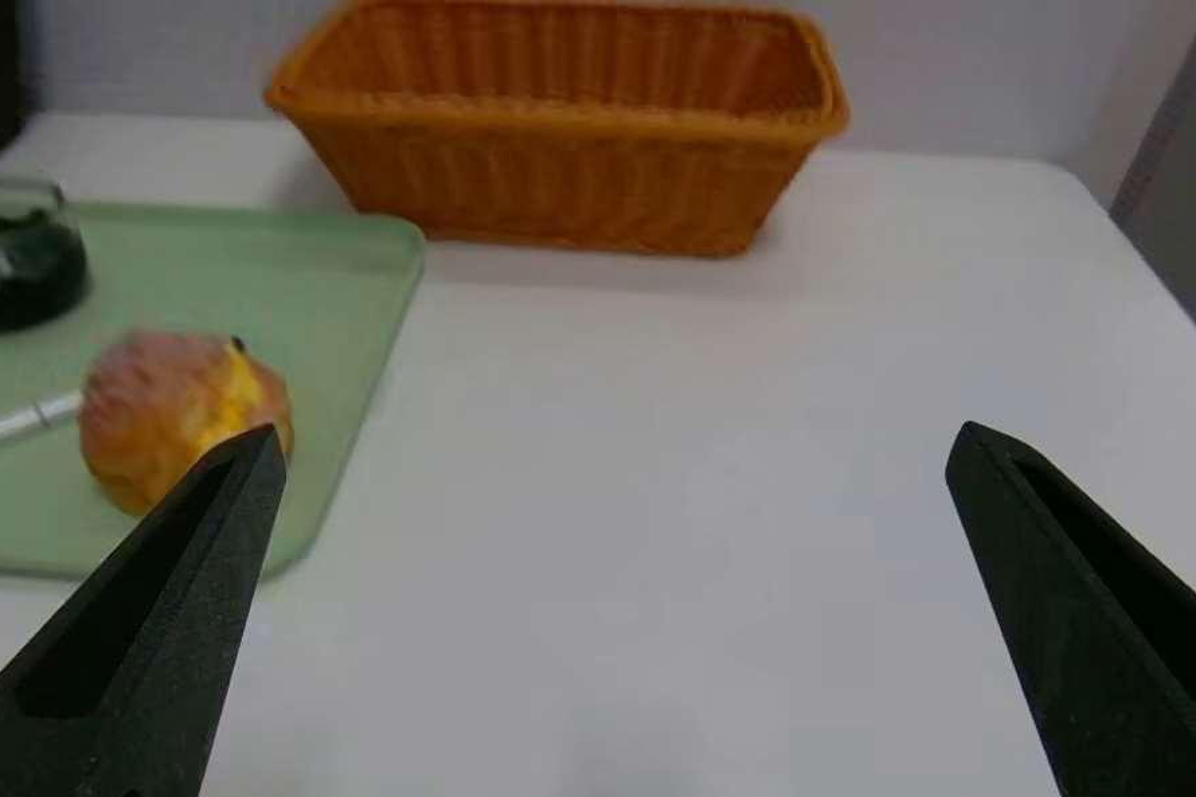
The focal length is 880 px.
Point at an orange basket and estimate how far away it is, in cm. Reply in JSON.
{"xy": [558, 129], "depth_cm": 41.3}
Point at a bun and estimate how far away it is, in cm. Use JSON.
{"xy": [176, 409], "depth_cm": 30.2}
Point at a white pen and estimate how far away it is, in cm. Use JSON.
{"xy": [2, 426], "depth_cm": 36.0}
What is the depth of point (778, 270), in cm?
47.9
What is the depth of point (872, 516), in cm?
34.3
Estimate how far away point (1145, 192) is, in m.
0.610
